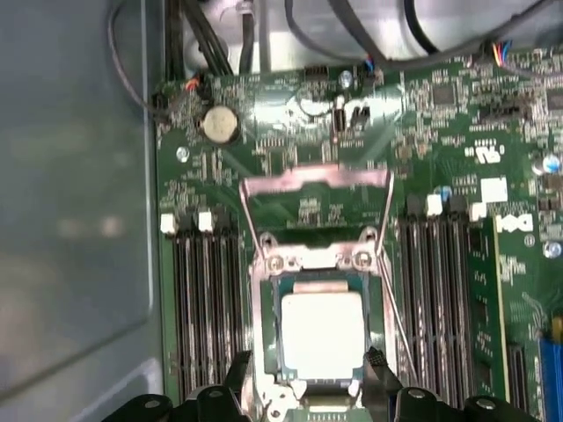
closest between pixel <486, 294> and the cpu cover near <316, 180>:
Pixel <486, 294>
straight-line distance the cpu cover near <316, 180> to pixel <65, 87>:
0.121 m
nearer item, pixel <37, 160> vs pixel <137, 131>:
Pixel <37, 160>
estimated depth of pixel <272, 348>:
0.188 m
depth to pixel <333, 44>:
0.208 m
